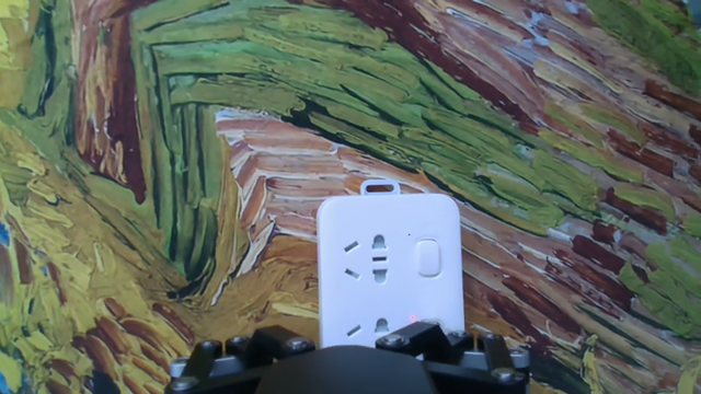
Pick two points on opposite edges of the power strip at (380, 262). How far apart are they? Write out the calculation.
Actual size: about 7.1 cm
Edges: (319, 264), (460, 260)
Size in pixels = sqrt((460 - 319)^2 + (264 - 260)^2) = 141 px
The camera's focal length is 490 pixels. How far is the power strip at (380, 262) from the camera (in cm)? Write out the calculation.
Distance = focal length * actual size / size in pixels = 490 * 7.1 / 141 = 24.7 cm
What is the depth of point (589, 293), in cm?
28.9
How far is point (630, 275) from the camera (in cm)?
29.2
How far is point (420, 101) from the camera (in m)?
0.276
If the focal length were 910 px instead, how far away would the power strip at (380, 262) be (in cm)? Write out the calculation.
Distance = focal length * actual size / size in pixels = 910 * 7.1 / 141 = 45.8 cm
